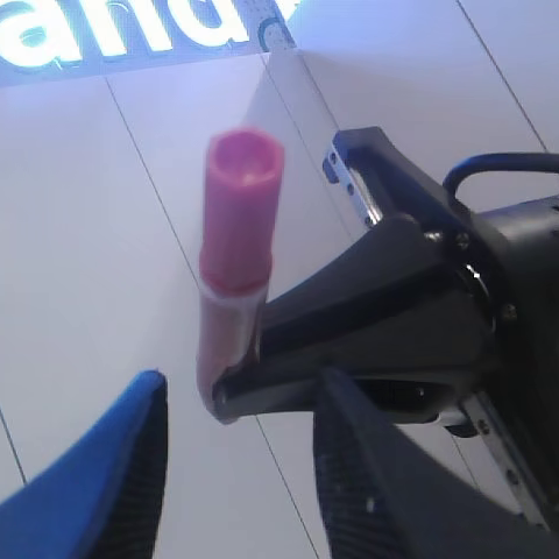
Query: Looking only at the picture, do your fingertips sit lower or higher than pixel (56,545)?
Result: The fingertips are higher in the picture.
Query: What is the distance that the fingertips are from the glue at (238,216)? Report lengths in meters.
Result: The distance from the fingertips to the glue at (238,216) is 0.053 meters.
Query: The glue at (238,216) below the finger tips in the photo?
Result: No.
